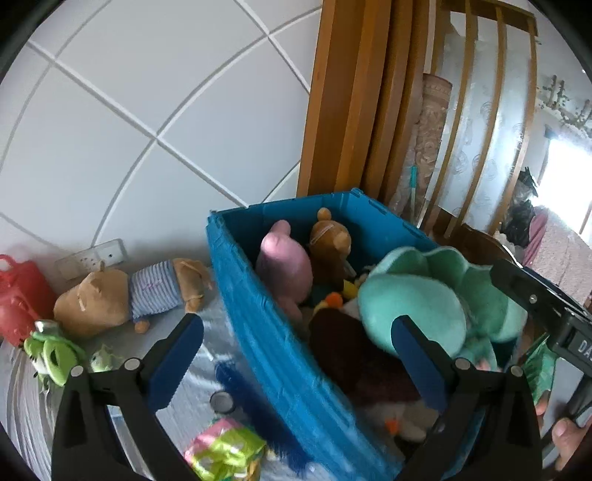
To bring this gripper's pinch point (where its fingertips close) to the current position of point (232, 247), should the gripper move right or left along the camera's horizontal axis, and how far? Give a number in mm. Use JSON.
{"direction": "left", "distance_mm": 95}

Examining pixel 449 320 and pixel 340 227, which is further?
pixel 340 227

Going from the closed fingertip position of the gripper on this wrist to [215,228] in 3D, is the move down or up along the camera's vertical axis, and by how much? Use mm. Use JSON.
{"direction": "up", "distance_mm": 74}

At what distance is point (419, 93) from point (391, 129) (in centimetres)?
27.0

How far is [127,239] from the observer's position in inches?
20.45

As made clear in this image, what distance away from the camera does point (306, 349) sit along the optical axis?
21.7 centimetres

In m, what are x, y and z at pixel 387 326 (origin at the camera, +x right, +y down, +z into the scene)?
(0.106, 0.088, 0.238)

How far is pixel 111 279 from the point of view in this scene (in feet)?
1.400

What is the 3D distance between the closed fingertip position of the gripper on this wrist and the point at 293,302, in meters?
0.307

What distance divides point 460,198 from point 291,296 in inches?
46.99

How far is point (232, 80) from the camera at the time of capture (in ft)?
1.489

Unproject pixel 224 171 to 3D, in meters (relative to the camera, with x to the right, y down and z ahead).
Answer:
(-0.204, -0.224, 0.602)

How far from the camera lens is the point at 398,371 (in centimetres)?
20.1

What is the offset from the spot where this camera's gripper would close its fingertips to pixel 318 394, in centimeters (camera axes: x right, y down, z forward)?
(2.1, 10.1, 5.3)

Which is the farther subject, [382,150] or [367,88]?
[382,150]

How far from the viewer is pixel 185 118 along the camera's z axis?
0.450m

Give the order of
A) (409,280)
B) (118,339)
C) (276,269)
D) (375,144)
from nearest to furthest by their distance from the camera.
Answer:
(409,280), (276,269), (118,339), (375,144)

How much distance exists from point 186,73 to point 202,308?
0.619 metres

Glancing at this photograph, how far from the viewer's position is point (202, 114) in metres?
0.469

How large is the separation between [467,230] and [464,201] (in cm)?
34.8

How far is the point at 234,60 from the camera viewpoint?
0.417 meters

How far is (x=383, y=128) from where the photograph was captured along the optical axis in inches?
25.54

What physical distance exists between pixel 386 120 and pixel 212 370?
0.887 metres

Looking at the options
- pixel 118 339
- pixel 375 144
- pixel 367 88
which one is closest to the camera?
pixel 118 339

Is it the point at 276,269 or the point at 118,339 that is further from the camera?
the point at 118,339

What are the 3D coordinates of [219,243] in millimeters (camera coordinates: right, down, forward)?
(-124, -10, 360)

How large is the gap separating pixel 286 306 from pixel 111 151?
0.548 meters
